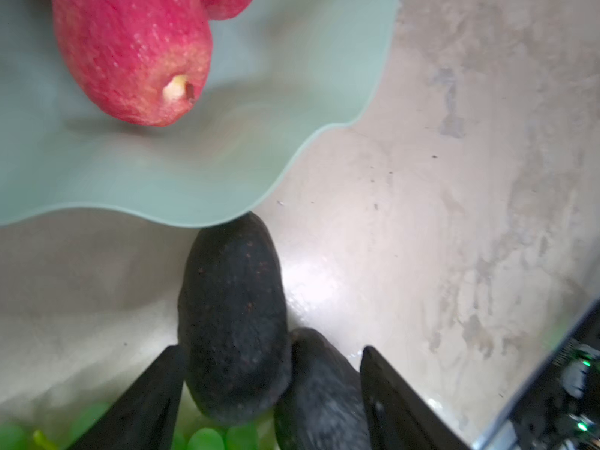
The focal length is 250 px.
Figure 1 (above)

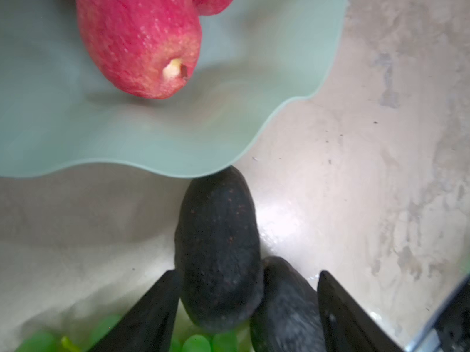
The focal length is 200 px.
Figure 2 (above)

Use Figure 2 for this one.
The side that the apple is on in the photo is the left.
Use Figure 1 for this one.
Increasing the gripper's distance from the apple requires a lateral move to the right.
